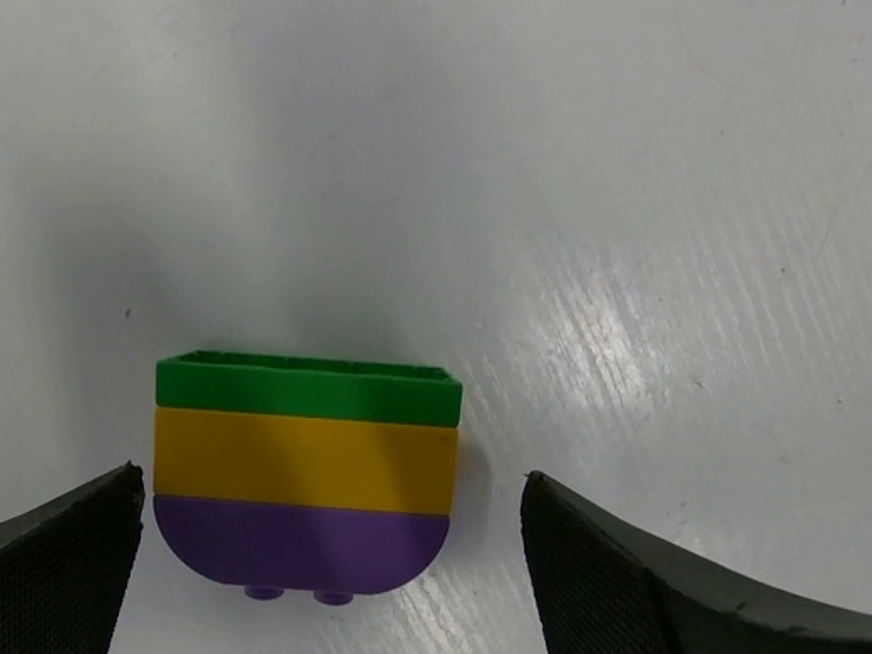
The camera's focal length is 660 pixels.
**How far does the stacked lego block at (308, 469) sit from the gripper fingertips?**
Around 1.3 cm, I'd say.

